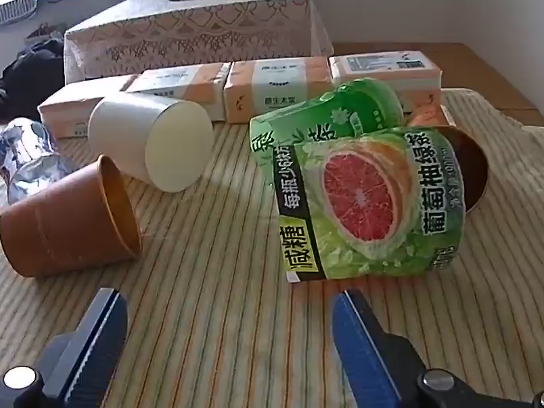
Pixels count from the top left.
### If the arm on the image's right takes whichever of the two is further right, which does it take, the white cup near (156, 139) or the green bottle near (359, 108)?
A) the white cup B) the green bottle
B

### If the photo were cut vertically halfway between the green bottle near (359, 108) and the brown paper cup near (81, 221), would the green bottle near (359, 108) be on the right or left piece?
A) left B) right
B

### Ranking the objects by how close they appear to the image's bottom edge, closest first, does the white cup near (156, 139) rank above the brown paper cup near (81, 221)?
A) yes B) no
B

